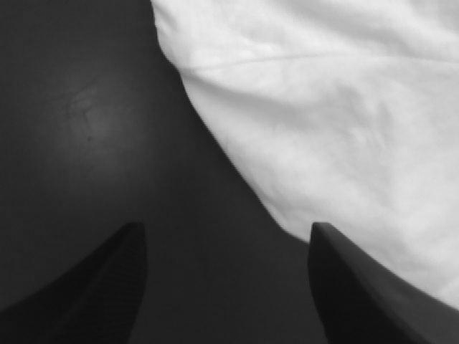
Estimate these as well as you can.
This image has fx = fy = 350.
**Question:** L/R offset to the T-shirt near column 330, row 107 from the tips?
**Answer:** 5 centimeters to the right

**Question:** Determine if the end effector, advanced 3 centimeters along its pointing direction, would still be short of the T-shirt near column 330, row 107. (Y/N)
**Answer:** Y

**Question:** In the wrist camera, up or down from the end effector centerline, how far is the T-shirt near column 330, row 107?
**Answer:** 3 centimeters up

